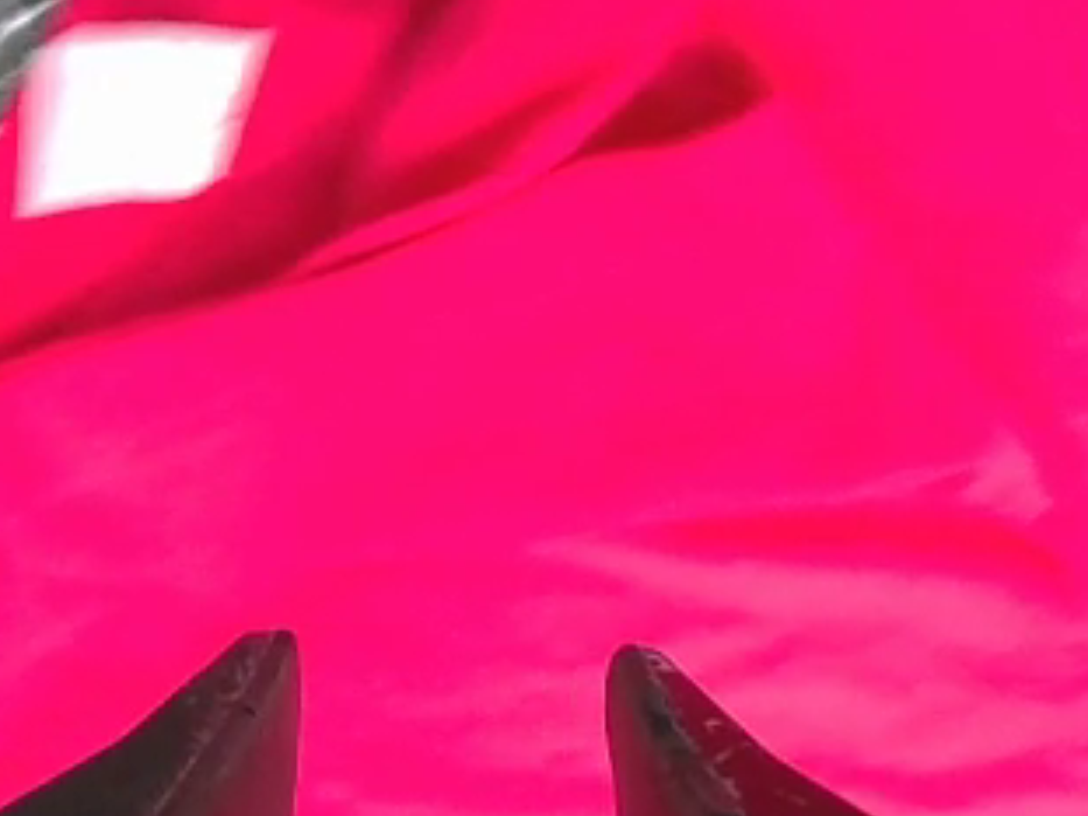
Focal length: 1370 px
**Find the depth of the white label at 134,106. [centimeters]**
about 21 cm

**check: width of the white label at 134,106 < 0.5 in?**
no

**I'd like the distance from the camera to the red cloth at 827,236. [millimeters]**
about 249 mm

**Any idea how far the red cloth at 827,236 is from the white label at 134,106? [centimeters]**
about 12 cm

